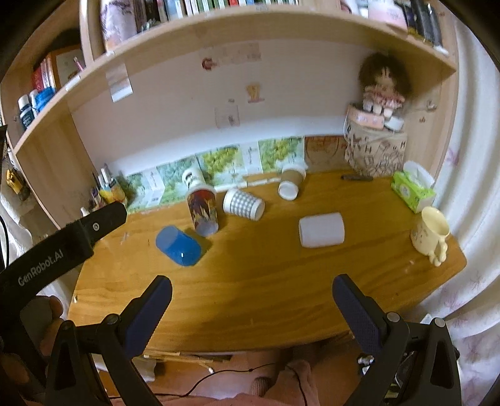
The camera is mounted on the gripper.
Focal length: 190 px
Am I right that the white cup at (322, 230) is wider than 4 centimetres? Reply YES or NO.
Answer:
YES
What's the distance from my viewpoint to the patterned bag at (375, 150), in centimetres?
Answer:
46.9 centimetres
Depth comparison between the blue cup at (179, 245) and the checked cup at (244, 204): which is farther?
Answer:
the checked cup
